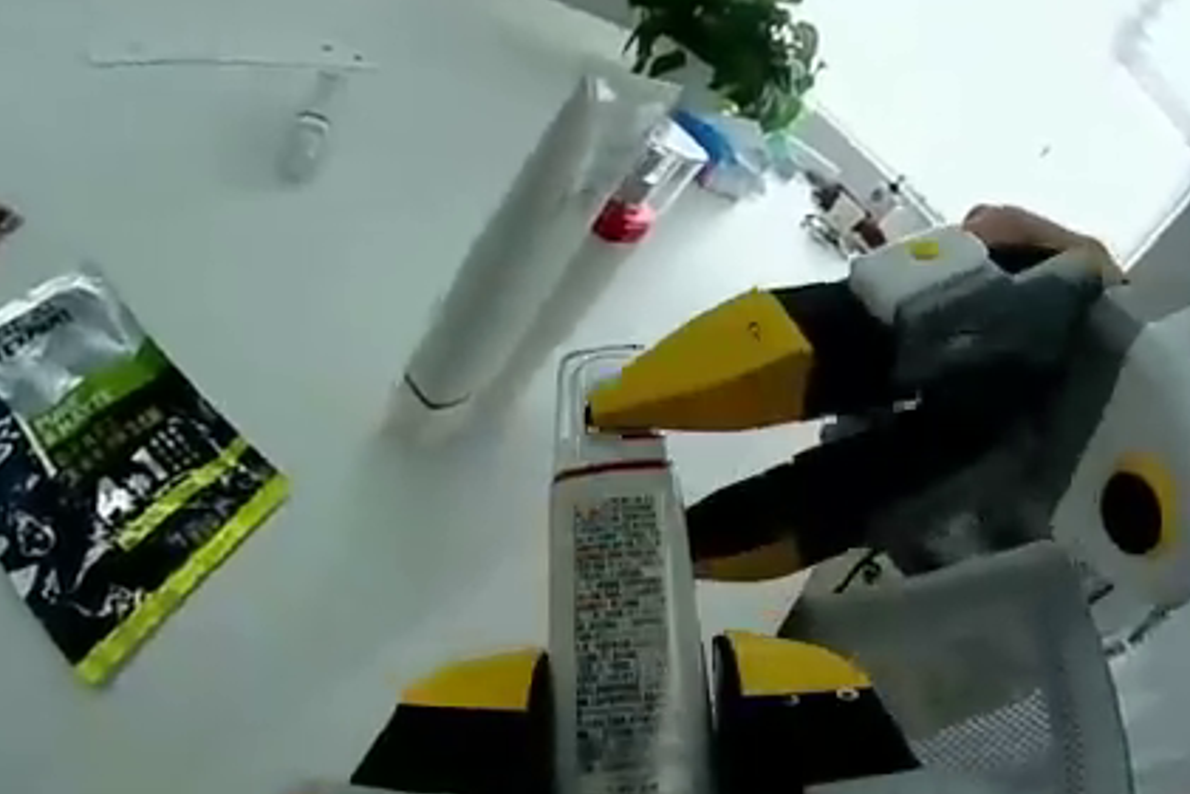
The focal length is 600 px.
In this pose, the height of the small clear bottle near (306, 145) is three centimetres.
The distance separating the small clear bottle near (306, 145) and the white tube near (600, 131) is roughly twenty-six centimetres.
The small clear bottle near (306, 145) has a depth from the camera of thirty-two centimetres.
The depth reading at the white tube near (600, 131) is seventeen centimetres.
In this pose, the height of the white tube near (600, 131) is eighteen centimetres.
